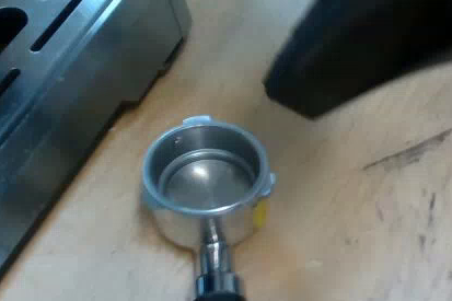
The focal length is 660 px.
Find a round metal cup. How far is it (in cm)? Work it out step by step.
Position in the image: (207, 175)
Endpoints: (184, 245), (225, 123)
Size in pixels = √((225 − 184)² + (245 − 123)²) = 129 px
True size ≈ 6.5 cm
Distance = focal length × true size / size in pixels = 660 × 6.5 / 129 = 33.3 cm
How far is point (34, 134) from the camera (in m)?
0.30
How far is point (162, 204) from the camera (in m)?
0.30
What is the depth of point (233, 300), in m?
0.30
